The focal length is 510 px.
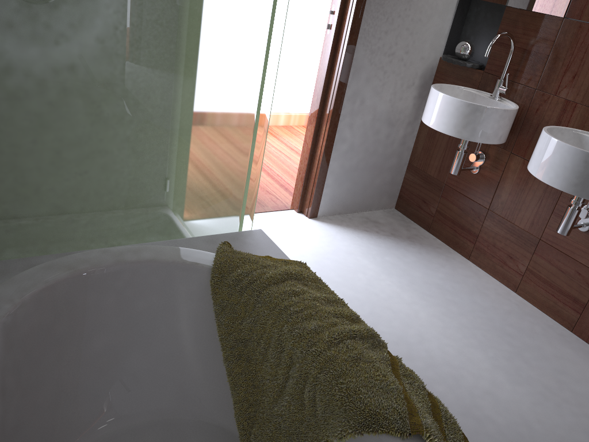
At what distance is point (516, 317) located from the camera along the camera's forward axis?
7.84 feet

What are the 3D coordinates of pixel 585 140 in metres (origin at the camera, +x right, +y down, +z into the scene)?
(1.22, -0.34, 2.15)

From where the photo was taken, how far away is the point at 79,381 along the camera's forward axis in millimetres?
1350

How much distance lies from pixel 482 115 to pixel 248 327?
1.53 m

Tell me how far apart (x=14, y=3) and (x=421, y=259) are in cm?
218

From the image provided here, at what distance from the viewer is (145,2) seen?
1.23m

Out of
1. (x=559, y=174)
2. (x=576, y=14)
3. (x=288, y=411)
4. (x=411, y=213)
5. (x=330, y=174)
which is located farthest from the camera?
(x=411, y=213)

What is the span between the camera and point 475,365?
2.03m

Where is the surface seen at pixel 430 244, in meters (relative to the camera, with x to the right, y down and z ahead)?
(0.78, 0.13, 2.91)

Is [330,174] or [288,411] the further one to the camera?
[330,174]

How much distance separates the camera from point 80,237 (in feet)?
4.72

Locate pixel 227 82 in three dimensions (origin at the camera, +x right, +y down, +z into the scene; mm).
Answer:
(-190, -393, 1443)

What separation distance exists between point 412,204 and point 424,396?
2.10 m

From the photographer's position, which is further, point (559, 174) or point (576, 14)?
point (576, 14)

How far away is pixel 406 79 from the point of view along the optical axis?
9.17 feet

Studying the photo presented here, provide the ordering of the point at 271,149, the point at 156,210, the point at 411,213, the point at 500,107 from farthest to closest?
the point at 271,149 > the point at 411,213 > the point at 500,107 > the point at 156,210

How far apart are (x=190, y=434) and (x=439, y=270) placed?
165cm

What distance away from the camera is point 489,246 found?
106 inches

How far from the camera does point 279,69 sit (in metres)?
4.17

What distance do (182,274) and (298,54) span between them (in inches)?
125

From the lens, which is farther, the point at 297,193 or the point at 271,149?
the point at 271,149

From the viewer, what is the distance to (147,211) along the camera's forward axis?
4.95 feet

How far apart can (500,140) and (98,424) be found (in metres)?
2.01
